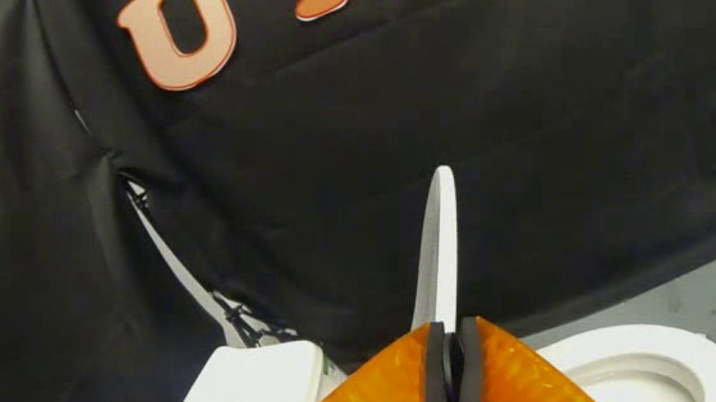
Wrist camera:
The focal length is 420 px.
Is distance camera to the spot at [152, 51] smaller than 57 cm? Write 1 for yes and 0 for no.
0

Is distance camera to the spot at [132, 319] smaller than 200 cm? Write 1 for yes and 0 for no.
1

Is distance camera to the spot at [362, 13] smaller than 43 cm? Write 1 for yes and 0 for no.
0

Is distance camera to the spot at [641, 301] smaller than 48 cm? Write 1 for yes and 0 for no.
0

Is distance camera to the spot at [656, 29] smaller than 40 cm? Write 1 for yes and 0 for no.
0

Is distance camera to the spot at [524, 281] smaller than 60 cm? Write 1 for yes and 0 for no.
0

